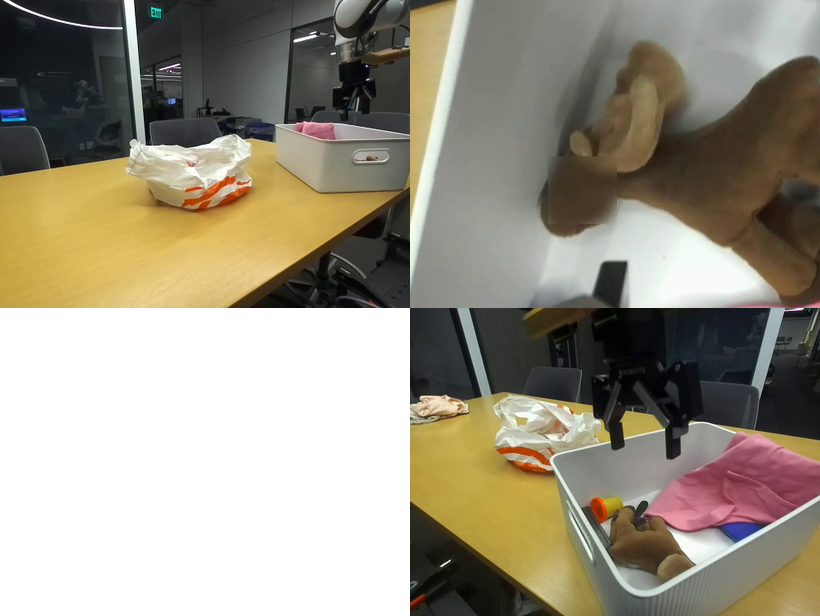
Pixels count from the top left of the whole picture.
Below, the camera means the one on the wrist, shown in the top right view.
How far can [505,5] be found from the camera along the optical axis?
241mm

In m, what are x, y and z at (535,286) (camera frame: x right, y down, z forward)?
(-0.055, 0.094, 0.412)

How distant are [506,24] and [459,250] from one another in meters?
0.11

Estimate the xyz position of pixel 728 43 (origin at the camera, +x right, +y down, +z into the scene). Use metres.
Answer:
(0.066, -0.064, 0.340)

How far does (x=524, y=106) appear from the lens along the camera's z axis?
293 mm

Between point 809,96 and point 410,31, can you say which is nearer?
point 809,96

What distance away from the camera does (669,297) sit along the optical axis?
38.4 centimetres

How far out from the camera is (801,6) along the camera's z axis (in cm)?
32.3

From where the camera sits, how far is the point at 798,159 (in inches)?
11.17

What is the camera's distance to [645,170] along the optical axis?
318mm

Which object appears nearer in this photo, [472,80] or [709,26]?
[472,80]

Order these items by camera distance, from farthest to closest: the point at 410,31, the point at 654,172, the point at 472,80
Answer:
the point at 410,31 > the point at 654,172 > the point at 472,80

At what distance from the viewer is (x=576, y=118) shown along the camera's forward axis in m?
0.36

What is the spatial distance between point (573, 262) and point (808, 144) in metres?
0.19

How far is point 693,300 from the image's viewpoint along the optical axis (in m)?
0.38

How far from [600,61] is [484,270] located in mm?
141

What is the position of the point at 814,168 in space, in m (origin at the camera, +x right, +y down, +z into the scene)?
(0.100, 0.007, 0.282)

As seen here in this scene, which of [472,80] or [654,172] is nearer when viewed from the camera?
[472,80]

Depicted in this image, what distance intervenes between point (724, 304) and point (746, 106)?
14.7 centimetres

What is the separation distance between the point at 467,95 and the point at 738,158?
0.13 metres

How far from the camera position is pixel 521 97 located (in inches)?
11.27

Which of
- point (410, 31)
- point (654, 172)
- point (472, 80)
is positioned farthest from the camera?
point (410, 31)

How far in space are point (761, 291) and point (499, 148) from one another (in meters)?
0.19
